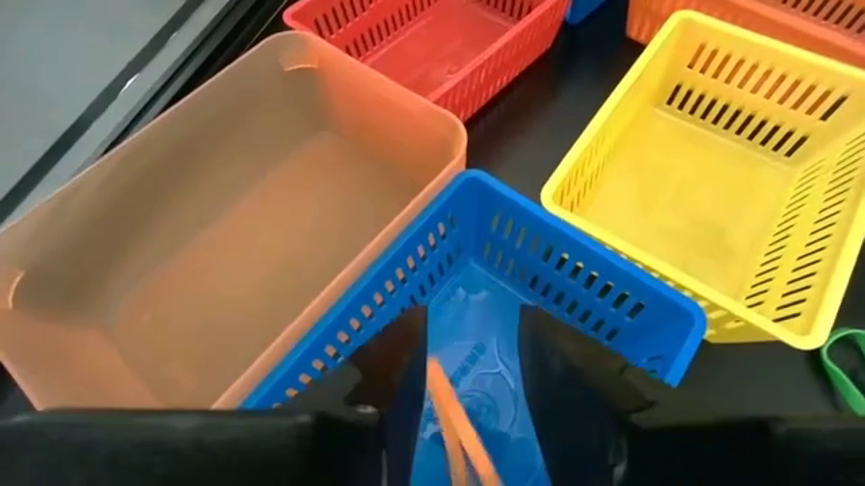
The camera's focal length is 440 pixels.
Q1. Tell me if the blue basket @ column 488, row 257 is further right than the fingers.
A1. Yes

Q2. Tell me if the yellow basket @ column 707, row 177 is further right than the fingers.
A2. Yes

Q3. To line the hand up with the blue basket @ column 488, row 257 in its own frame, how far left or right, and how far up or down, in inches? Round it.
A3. 1in right, 1in down

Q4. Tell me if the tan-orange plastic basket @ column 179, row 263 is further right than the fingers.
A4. No

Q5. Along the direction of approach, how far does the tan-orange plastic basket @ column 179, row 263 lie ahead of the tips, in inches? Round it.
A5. 5in

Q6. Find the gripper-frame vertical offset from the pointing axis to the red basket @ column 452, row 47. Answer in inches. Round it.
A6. 3in up

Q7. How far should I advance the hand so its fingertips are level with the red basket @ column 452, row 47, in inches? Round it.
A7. 9in

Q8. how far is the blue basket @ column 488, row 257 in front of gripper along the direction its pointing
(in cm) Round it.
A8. 11cm

